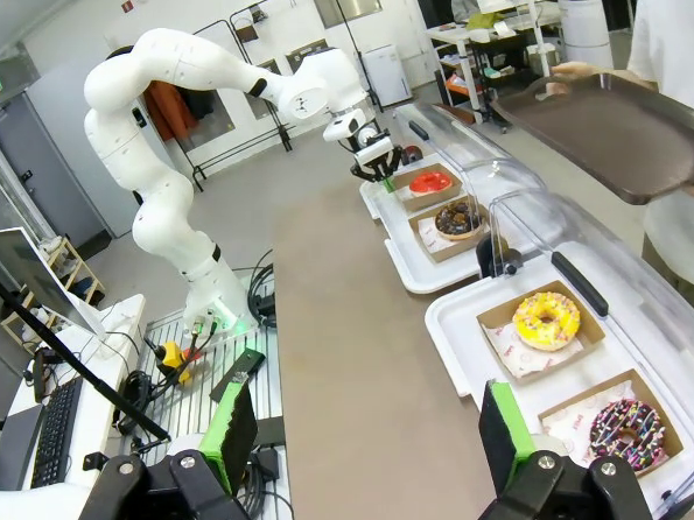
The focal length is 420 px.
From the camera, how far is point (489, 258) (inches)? Around 25.3 in.
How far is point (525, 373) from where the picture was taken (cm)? 50.7 cm from the camera.
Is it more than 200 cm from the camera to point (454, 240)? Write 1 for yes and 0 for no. 0
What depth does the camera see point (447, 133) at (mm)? Approximately 716 mm.
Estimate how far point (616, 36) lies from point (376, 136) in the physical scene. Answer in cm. Around 534.5 cm, point to point.
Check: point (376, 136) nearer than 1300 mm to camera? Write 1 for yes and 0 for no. 1
